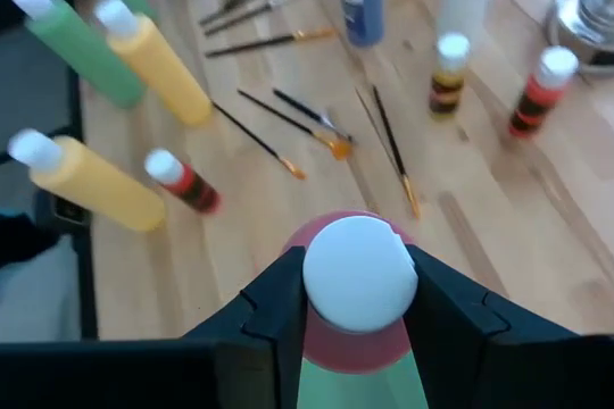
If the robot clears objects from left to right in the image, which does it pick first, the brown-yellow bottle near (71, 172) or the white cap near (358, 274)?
the brown-yellow bottle
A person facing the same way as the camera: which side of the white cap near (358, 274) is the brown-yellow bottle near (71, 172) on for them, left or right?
left
